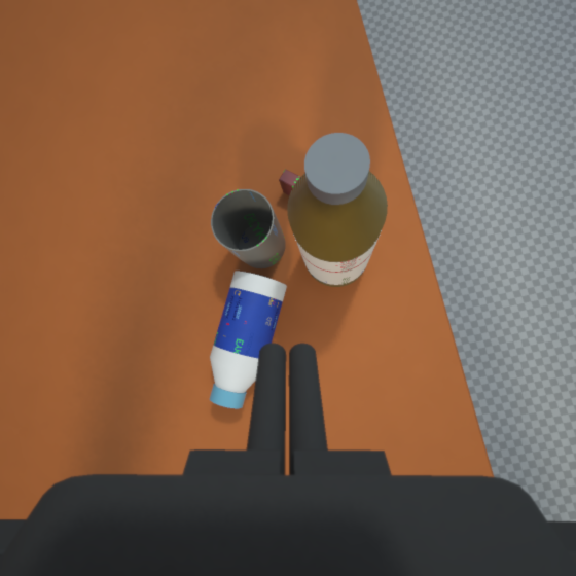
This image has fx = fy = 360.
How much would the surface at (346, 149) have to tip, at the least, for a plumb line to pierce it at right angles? 0°
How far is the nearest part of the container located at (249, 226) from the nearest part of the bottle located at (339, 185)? 0.7 inches
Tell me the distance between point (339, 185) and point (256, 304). 6.2 inches
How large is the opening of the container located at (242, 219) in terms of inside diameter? 1.9 inches
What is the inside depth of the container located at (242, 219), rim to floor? 3.0 inches
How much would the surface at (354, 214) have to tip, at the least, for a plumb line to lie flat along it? 25°
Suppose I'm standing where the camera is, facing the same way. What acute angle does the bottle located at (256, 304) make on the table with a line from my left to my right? 75°
